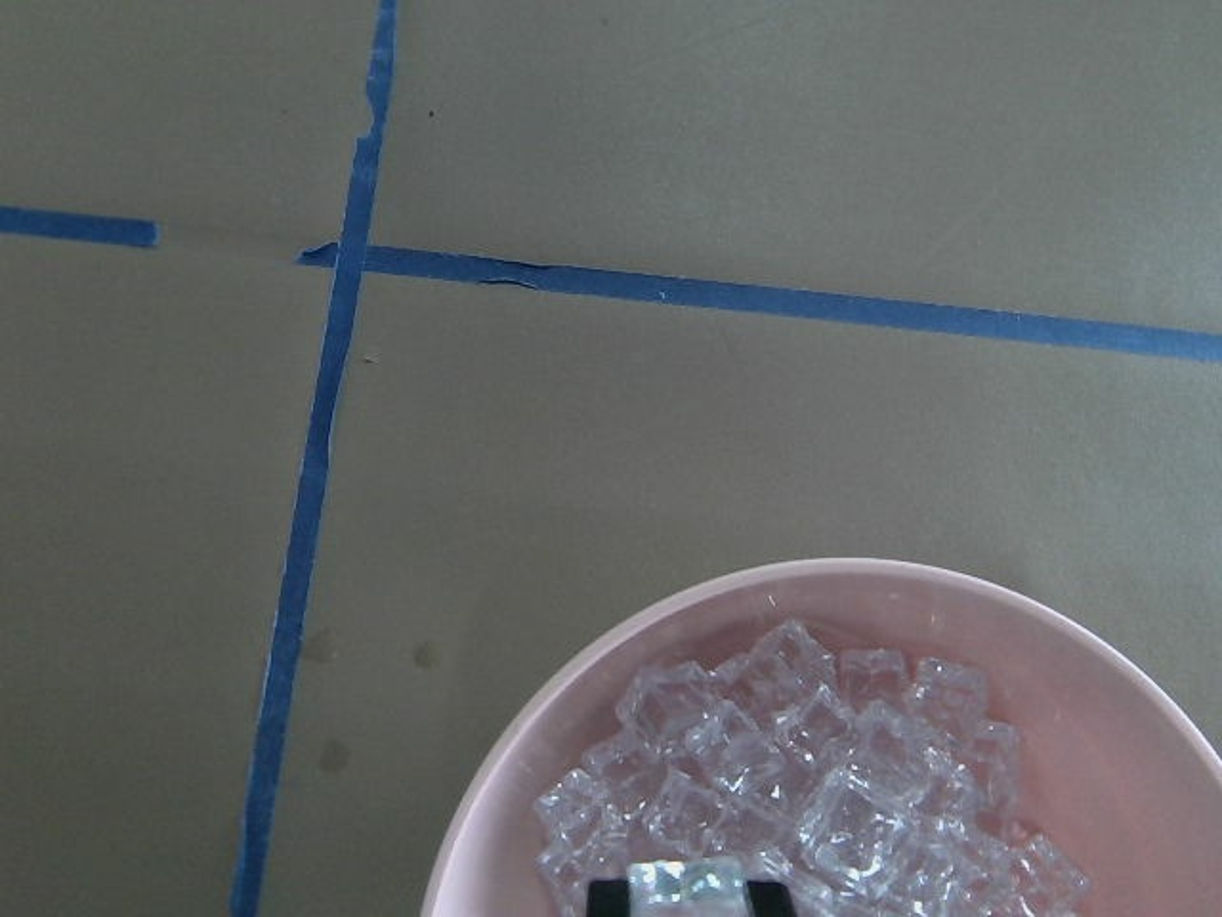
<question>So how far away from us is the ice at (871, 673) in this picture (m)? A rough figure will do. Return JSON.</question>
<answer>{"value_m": 0.27}</answer>
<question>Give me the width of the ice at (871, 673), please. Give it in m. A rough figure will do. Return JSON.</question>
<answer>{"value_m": 0.02}</answer>
